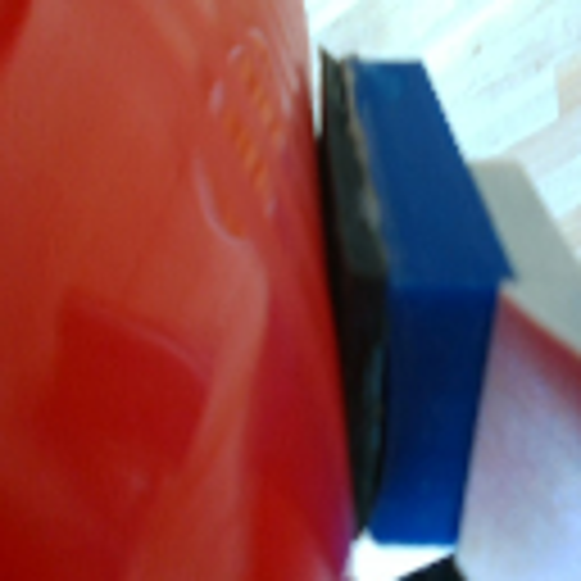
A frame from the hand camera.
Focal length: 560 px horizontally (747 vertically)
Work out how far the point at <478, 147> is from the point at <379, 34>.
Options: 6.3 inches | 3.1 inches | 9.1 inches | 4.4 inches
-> 4.4 inches
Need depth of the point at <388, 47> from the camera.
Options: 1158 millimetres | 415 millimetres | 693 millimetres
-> 415 millimetres
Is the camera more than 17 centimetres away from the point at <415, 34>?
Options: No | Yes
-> Yes
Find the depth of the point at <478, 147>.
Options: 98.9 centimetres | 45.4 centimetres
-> 45.4 centimetres
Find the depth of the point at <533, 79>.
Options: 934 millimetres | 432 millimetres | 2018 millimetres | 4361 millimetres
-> 432 millimetres
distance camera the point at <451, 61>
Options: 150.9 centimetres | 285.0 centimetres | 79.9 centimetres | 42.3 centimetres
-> 42.3 centimetres
